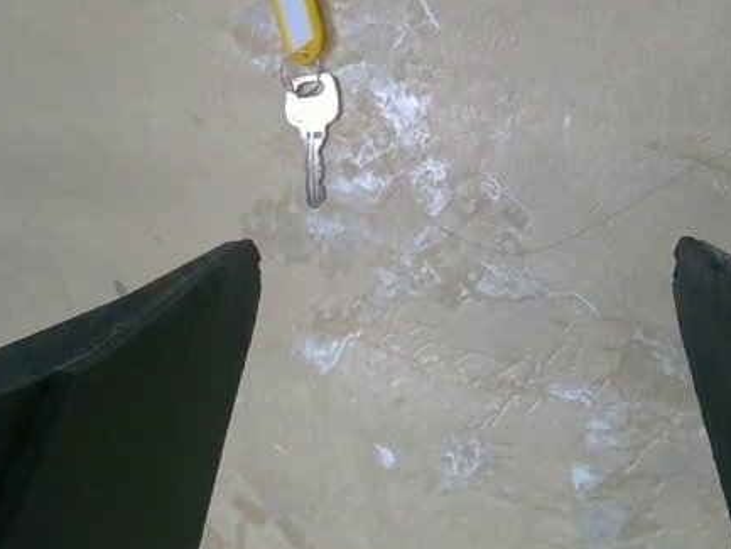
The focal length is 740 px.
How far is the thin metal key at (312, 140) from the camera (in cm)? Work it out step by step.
Physical size ≈ 5.3 cm
Edges: (312, 75), (312, 206)
Size in the image = 206 − 75 = 131 px
Distance = focal length × physical size / size in the image = 740 × 5.3 / 131 = 29.9 cm
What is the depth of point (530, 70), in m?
0.257
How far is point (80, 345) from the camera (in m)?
0.090
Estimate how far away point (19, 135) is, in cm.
37.0
